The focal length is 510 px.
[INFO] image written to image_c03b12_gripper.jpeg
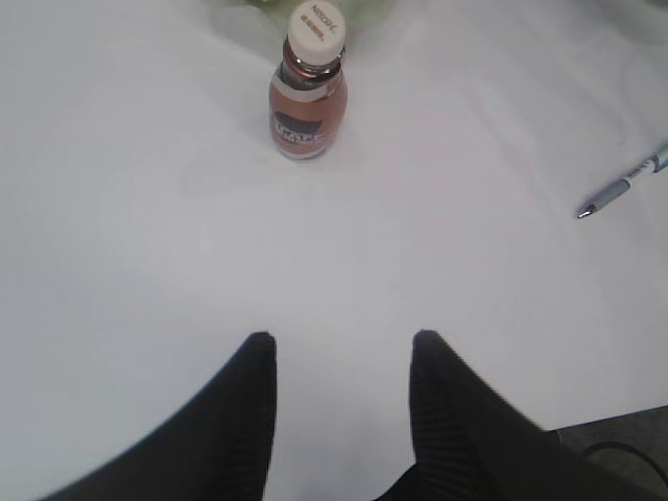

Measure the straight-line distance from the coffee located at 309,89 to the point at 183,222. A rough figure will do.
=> About 17 centimetres apart.
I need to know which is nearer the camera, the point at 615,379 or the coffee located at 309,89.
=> Should be the coffee located at 309,89.
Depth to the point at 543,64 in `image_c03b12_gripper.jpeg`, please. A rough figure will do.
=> It's roughly 48 centimetres from the lens.
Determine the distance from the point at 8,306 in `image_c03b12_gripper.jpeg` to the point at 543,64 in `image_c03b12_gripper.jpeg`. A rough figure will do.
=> Just about 50 centimetres.
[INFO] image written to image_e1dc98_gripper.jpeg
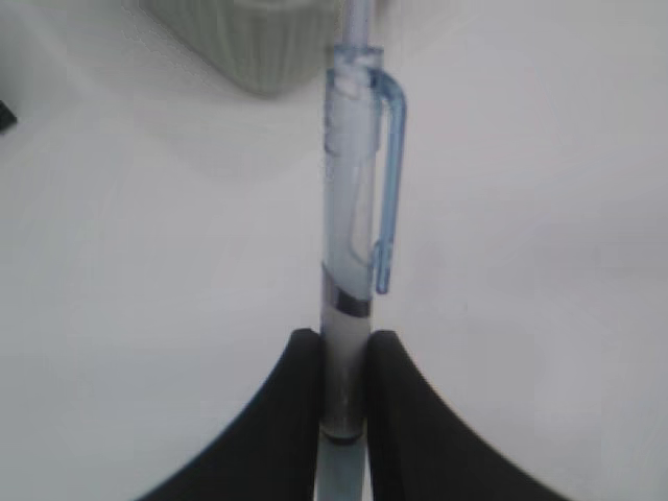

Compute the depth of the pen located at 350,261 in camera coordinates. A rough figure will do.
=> The camera is 11 centimetres from the pen located at 350,261.
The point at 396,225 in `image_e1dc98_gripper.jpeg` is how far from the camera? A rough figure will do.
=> The point at 396,225 in `image_e1dc98_gripper.jpeg` sits about 29 centimetres away.
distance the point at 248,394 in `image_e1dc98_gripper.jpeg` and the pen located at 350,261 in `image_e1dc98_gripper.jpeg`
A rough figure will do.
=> They're about 17 centimetres apart.
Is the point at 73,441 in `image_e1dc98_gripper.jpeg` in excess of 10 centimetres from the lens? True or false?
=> True
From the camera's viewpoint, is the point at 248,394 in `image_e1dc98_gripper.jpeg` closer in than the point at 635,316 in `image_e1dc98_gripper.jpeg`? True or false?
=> True
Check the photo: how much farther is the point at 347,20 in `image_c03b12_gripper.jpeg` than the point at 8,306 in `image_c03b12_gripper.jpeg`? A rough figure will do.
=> That's about 6 centimetres.
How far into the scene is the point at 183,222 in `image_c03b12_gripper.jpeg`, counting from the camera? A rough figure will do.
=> It's roughly 42 centimetres from the lens.
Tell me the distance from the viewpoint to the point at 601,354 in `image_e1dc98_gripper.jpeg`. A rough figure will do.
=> I'd estimate 29 centimetres.
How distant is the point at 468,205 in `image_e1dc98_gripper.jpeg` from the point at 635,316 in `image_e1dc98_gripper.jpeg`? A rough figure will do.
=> Just about 11 centimetres.
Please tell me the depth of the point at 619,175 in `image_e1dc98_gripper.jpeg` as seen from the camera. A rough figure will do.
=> Somewhere near 31 centimetres.
